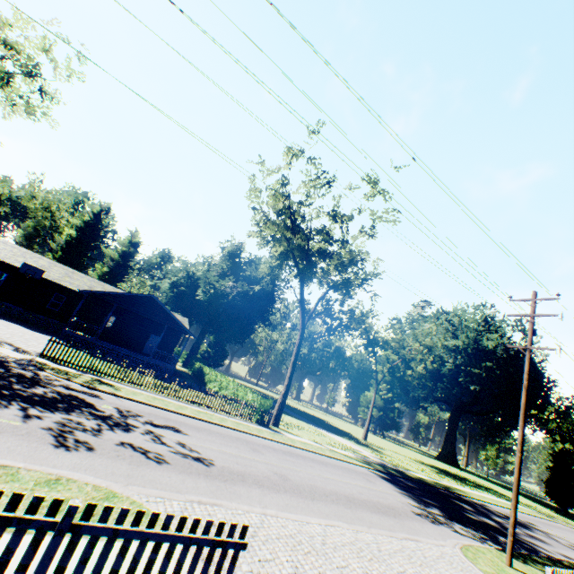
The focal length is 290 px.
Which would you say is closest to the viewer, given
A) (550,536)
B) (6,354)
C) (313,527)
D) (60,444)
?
(60,444)

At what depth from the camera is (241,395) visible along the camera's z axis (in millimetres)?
23844

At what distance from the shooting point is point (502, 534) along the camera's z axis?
651 inches

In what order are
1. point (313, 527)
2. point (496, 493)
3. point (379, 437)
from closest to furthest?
point (313, 527) < point (496, 493) < point (379, 437)

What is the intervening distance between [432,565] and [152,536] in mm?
9380

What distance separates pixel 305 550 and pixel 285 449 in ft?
34.4

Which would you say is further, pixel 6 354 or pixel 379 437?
pixel 379 437

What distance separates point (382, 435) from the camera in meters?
67.9

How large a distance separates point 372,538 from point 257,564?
521 cm

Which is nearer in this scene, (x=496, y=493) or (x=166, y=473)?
(x=166, y=473)

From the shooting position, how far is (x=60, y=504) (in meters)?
3.31

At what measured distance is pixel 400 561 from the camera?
801 centimetres

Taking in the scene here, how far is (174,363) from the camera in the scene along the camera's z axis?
30.0m

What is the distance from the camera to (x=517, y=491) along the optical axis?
39.1 ft

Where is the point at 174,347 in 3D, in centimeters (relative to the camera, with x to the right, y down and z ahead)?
(-1326, 713, 3381)

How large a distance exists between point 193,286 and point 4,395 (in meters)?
38.8

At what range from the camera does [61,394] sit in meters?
11.1

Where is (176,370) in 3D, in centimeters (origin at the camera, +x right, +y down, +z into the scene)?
(-1439, 1089, 3728)

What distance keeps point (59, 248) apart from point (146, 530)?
67.1 meters

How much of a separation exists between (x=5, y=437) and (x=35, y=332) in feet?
73.2

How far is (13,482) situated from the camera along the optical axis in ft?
16.9

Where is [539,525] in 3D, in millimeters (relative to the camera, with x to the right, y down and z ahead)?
(22968, 21663, 26109)
